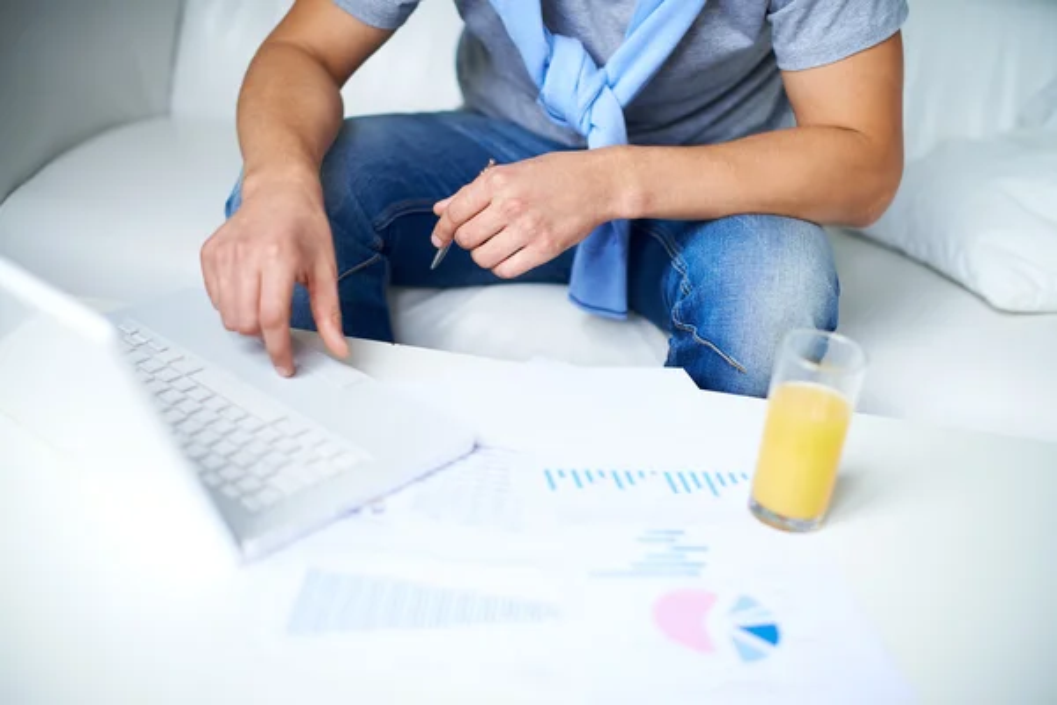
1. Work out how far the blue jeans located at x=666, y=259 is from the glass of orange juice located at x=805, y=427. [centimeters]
About 49.7 cm apart.
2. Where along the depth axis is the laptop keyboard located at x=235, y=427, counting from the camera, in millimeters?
That's 1077 mm.
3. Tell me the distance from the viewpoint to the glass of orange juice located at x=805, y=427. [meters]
Depth: 1.017 m.
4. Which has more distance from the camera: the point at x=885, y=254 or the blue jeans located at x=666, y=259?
The point at x=885, y=254 is more distant.
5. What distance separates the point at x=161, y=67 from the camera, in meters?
About 2.017 m.
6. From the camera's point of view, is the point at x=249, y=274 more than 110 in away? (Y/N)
N
